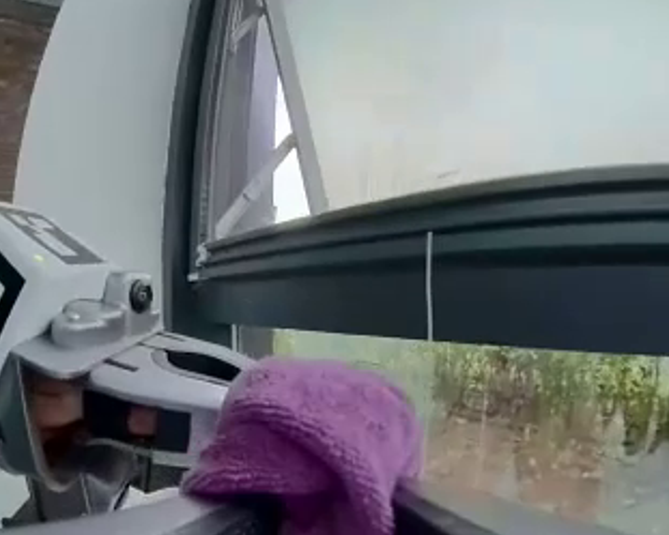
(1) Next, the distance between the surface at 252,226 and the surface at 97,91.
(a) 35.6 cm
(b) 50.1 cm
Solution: (a)
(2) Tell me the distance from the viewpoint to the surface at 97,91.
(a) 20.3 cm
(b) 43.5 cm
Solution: (b)
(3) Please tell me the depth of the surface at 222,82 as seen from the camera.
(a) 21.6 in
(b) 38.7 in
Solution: (a)
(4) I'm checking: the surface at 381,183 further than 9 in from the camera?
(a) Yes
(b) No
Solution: (a)
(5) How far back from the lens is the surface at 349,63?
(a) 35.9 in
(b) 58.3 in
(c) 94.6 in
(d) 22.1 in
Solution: (d)
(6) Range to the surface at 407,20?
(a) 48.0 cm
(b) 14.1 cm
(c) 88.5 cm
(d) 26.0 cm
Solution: (a)
